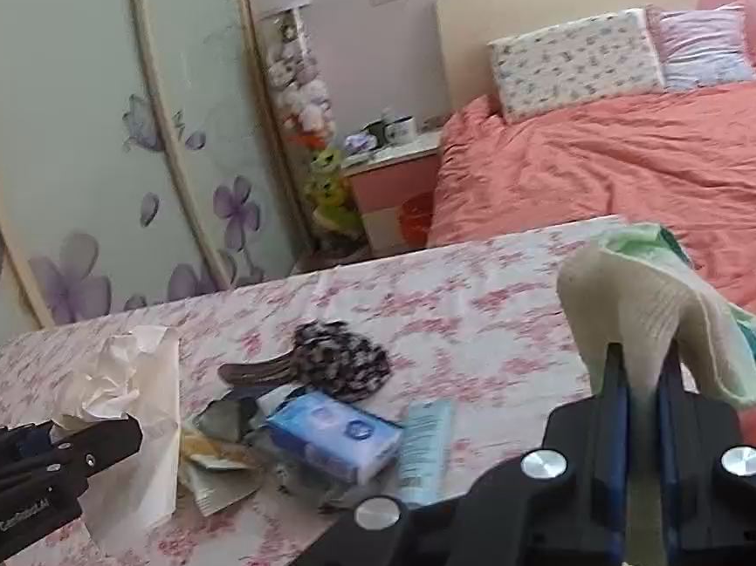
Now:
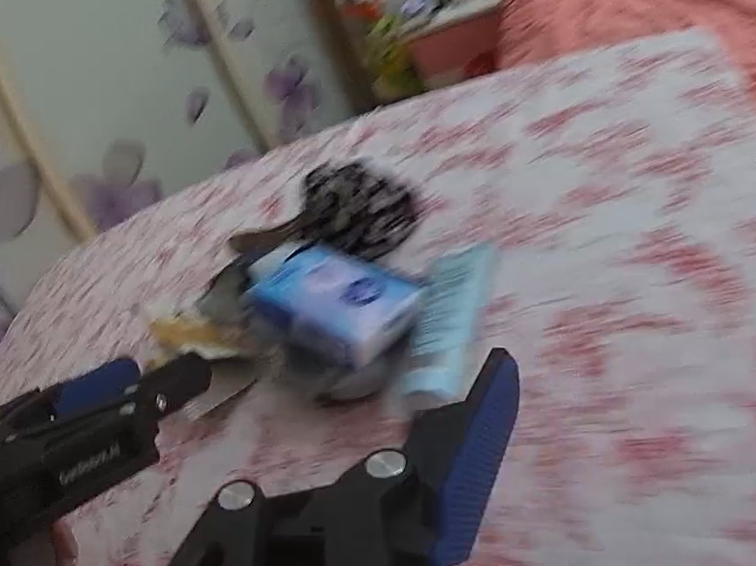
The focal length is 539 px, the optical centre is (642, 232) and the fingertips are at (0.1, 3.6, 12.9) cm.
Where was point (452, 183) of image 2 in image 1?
[414, 345]
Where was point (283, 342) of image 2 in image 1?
[294, 462]
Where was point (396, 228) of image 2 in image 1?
[373, 380]
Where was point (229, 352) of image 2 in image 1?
[233, 465]
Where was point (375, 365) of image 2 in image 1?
[370, 484]
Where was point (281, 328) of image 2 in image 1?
[296, 452]
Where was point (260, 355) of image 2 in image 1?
[264, 469]
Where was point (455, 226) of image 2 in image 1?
[419, 382]
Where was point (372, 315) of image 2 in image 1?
[367, 448]
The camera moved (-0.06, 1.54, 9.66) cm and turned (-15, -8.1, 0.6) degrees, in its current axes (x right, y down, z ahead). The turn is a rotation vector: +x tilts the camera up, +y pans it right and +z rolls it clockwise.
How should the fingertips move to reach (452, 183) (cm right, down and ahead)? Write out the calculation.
Match in image 1: (414, 345)
Lens distortion: too large to triangulate
Depth ≈ 33.4 cm
Right of the camera ≈ -12.4 cm
Down from the camera ≈ -3.2 cm
Offset = (right, down, depth) - fingertips = (-12.4, -3.2, 33.4) - (0.1, 3.6, 12.9) = (-12.5, -6.8, 20.5) cm
Would closing now pinch that exact spot? no
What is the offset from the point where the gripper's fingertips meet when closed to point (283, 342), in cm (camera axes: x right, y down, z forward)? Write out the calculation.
Match in image 1: (294, 462)
Lens distortion: too large to triangulate
Depth ≈ 20.4 cm
Right of the camera ≈ -16.6 cm
Down from the camera ≈ 5.1 cm
Offset = (right, down, depth) - fingertips = (-16.6, 5.1, 20.4) - (0.1, 3.6, 12.9) = (-16.7, 1.5, 7.5) cm
Would closing now pinch that exact spot? no
